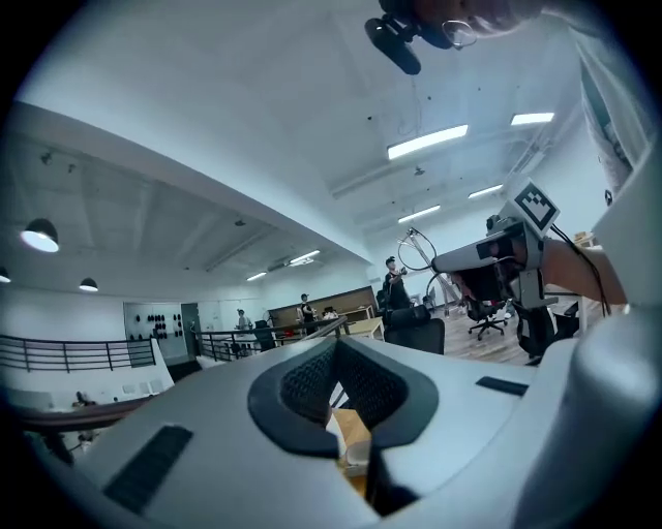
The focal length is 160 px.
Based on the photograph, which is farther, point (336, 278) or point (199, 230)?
point (336, 278)

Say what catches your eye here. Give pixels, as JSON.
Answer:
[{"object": "glasses", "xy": [459, 34]}]

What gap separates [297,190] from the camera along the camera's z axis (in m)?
1.893

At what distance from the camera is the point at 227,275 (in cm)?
558.7

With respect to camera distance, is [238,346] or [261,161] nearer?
[261,161]

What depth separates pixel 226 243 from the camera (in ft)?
13.639

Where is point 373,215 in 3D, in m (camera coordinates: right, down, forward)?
(1.283, -1.430, 4.583)

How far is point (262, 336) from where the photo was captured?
10.156ft

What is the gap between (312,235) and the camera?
2.057 metres

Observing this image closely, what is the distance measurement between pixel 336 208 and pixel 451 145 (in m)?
2.870

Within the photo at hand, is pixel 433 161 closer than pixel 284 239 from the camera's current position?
Yes

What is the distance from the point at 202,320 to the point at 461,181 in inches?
387.23

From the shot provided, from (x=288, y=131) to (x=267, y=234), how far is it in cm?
269.6

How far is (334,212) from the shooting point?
3152 millimetres

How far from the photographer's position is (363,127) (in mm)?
2015

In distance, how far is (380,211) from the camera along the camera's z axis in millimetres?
4516

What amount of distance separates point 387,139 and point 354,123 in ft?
2.465

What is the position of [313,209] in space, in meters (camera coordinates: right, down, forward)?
(-0.261, -0.768, 2.189)
